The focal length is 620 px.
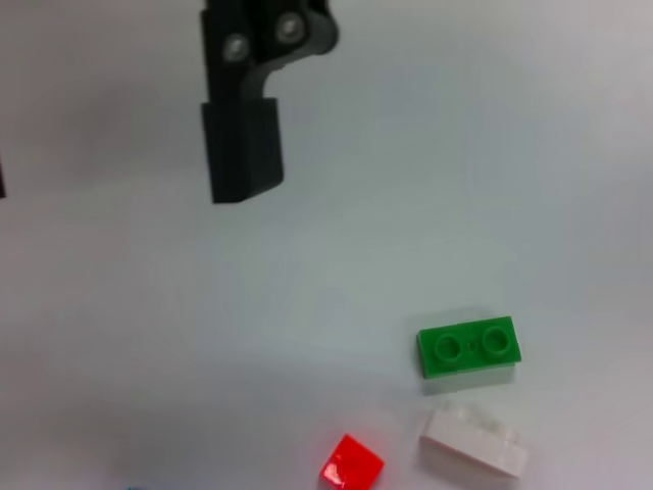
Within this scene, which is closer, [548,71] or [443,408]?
[443,408]

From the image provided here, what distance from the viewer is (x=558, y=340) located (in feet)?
0.709

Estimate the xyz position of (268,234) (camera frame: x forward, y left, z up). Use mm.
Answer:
(231, 19, 6)

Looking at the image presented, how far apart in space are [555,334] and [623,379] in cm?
2.6

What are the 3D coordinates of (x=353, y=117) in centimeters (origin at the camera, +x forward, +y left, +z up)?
(24.3, -1.3, 5.1)

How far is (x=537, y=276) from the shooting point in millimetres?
223

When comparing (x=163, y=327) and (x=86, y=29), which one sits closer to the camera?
(x=163, y=327)

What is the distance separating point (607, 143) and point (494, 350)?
0.305 feet

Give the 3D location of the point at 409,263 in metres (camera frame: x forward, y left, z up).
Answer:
(0.226, -0.033, -0.005)

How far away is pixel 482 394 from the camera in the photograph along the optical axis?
0.212 m

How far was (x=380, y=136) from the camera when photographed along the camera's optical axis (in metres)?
0.240

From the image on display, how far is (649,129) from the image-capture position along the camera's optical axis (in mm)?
236

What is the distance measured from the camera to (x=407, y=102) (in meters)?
0.244

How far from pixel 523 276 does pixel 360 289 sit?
58 millimetres

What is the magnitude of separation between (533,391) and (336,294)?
2.93 inches

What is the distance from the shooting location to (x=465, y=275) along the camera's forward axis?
8.81 inches

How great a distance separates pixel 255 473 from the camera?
208 mm

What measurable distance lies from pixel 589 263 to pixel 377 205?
3.07 inches

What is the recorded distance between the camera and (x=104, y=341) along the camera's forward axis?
0.730ft

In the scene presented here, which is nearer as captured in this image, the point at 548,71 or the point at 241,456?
the point at 241,456

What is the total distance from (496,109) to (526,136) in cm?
1.6
